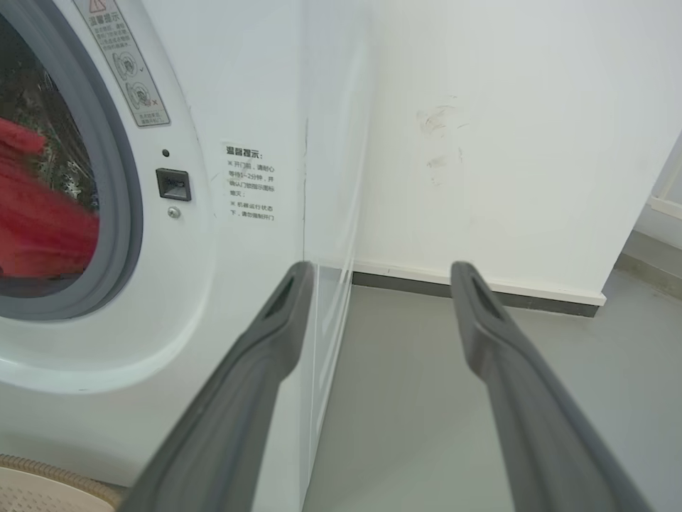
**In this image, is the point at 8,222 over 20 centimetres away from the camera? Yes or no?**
Yes.

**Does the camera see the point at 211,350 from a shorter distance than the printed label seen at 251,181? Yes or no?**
No.

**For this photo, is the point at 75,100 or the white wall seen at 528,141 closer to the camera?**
The point at 75,100 is nearer.

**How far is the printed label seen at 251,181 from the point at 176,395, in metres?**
0.253 metres or so.

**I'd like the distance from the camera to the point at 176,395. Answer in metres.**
I'd estimate 0.367 metres.

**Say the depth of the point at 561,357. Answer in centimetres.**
Around 78.2 centimetres.

